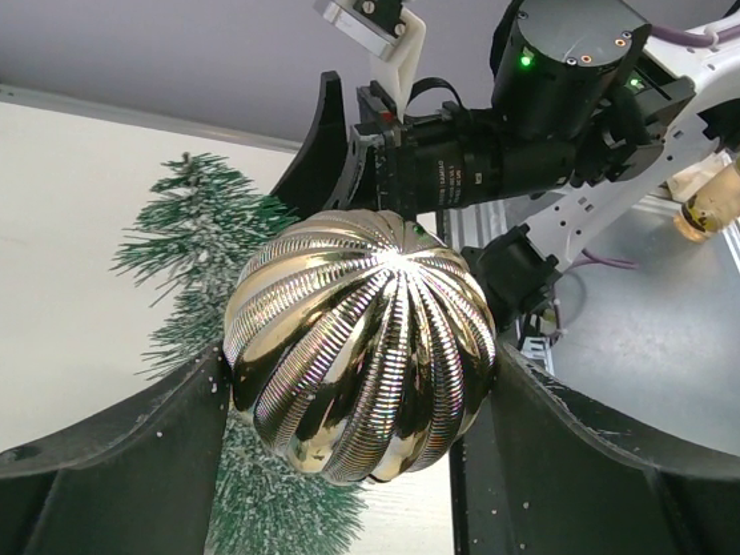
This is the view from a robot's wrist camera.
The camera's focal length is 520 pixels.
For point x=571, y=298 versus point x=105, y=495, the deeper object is point x=571, y=298.
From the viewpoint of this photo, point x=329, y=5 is 25.7 cm away.
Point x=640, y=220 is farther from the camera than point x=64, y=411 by 35.6 cm.
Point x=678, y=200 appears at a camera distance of 90.9 cm.
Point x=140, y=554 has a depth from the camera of 8.3 cm.
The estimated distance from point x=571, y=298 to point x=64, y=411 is 63.9 cm.
